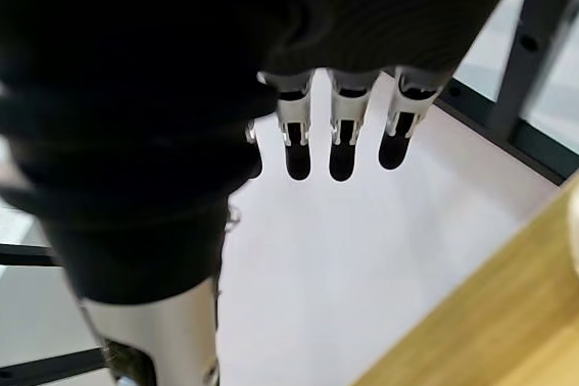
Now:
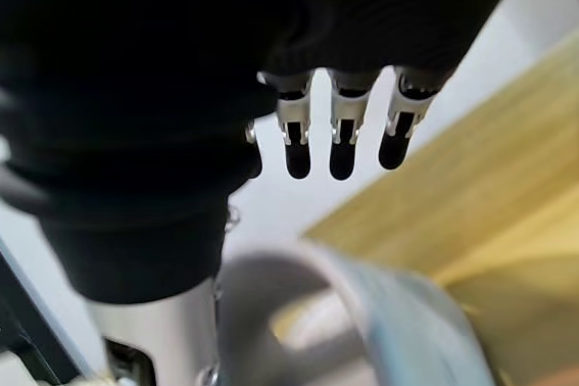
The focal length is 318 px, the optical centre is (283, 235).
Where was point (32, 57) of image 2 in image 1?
on the gripper
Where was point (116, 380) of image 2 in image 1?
on the gripper
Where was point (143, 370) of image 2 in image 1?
on the gripper
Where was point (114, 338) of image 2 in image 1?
on the gripper
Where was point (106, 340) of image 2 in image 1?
on the gripper
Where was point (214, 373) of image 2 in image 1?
on the gripper
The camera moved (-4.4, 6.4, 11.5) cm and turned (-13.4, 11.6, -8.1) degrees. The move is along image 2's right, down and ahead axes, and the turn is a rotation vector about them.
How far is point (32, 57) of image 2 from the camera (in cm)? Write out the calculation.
In image 1: it moves with the camera, so can't triangulate
Estimated depth ≈ 3.6 cm
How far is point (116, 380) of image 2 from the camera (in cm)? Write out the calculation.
In image 1: it moves with the camera, so can't triangulate
Estimated depth ≈ 7.1 cm
